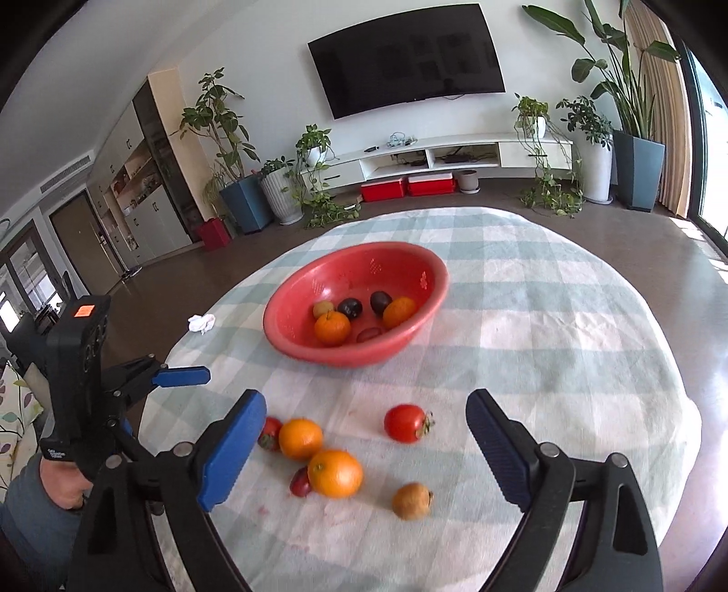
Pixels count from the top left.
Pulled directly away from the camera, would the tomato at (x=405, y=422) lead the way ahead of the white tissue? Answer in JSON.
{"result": "no"}
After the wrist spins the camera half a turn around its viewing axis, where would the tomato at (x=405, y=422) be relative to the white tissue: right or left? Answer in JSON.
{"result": "left"}
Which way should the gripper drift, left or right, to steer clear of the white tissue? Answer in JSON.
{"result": "right"}
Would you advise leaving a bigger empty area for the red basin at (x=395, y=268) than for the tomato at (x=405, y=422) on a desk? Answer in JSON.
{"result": "yes"}
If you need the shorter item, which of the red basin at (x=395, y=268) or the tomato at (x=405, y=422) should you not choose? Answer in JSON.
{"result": "the red basin"}
